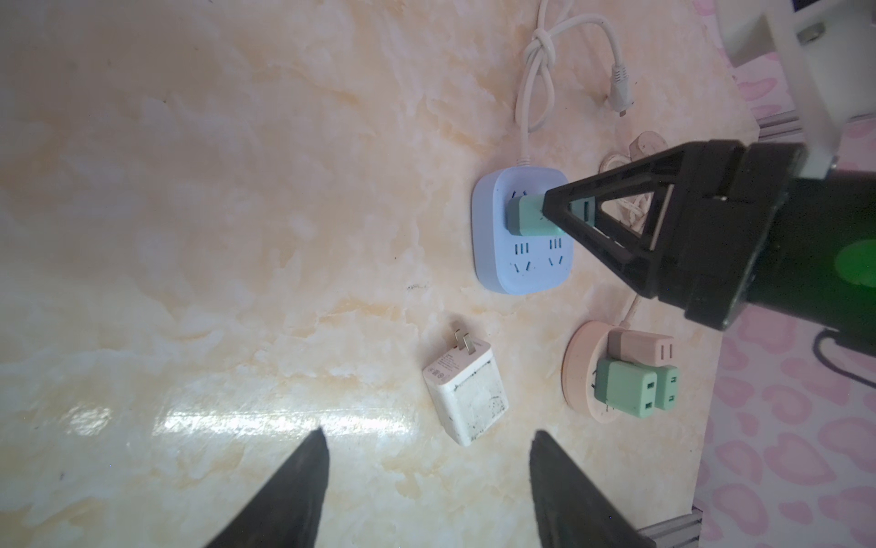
the teal plug at [625, 389] left or right of hand: Right
finger-to-white plug at [463, 381] gap: 5.4 inches
jaw tips to the teal plug at [625, 389] forward along the approach axis: 6.0 inches
the pale blue rounded-square power strip horizontal side vs hand: Right
